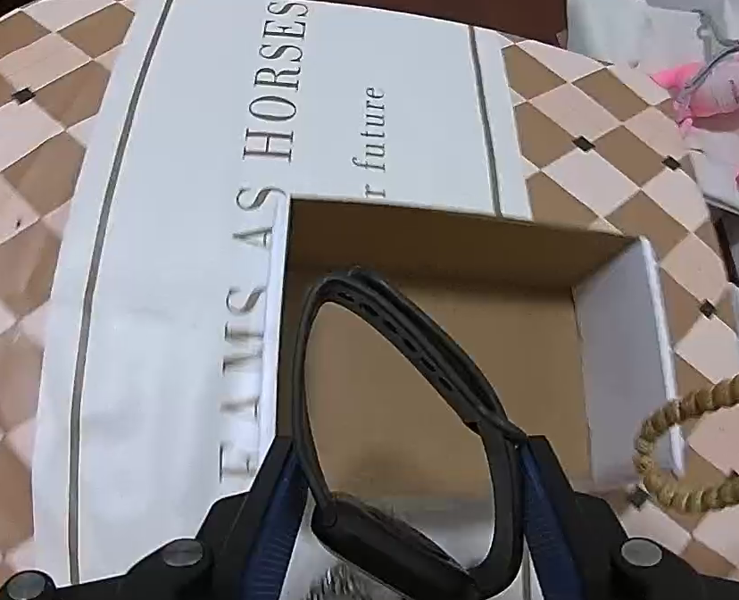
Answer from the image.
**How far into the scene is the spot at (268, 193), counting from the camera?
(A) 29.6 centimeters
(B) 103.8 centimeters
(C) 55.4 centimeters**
(A)

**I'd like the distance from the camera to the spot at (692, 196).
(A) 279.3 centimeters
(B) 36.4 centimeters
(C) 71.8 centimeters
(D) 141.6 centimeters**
(B)

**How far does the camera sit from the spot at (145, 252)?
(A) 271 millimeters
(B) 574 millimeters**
(A)

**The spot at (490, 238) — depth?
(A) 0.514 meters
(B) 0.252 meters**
(B)

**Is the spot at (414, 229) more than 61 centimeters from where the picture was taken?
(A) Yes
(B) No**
(B)

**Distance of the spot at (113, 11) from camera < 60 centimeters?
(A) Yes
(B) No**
(A)

